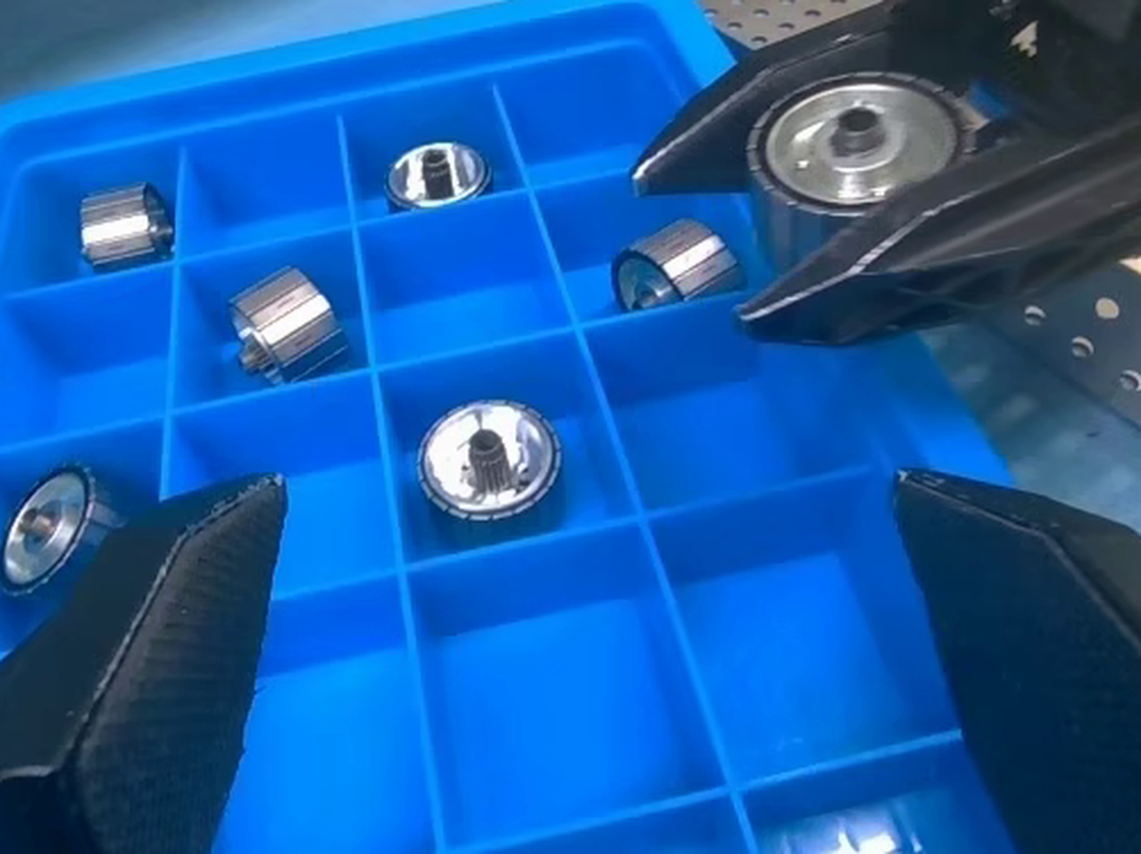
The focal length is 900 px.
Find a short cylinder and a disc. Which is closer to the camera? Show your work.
Short cylinder: pixel (289, 312), depth ≈ 23.6 cm
Disc: pixel (487, 462), depth ≈ 21.1 cm
Comparison: 21.1 < 23.6
Closer: disc
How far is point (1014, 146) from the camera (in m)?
0.14
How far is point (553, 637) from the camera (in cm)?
20.4
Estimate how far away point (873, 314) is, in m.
0.14
